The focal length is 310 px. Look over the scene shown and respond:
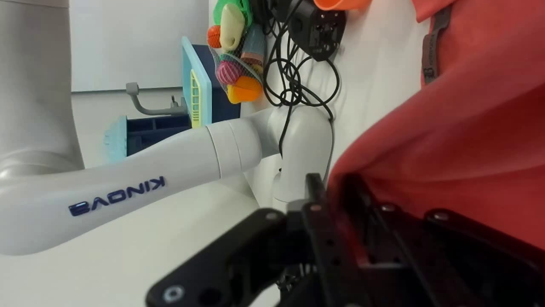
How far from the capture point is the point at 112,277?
0.614m

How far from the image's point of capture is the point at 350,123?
0.372 m

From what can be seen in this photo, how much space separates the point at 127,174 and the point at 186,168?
61mm

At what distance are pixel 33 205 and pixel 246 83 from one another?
1.294 feet

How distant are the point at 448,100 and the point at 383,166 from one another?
0.044 meters

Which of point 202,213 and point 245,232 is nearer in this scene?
point 245,232

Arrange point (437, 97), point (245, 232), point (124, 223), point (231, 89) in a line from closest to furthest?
point (245, 232) < point (437, 97) < point (231, 89) < point (124, 223)

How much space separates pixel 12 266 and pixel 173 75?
843mm

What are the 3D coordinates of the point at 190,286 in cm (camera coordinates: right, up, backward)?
(-2.3, -3.6, -8.6)

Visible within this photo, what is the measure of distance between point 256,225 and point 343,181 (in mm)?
63

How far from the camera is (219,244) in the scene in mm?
104

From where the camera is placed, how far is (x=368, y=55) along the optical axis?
1.072ft

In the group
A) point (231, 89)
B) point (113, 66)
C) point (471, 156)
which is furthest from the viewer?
point (113, 66)

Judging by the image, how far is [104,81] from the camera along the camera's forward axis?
3.920 ft

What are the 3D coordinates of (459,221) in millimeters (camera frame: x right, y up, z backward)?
(69, -25, -116)

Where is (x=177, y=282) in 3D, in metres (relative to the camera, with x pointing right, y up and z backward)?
(-0.027, -0.036, -0.087)

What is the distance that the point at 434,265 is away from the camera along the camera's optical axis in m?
0.088

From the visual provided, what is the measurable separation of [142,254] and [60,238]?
1.218 ft

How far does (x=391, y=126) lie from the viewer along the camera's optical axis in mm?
141

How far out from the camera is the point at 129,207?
33.6 centimetres

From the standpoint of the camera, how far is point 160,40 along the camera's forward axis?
1.157 metres

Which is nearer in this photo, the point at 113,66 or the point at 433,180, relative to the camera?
the point at 433,180
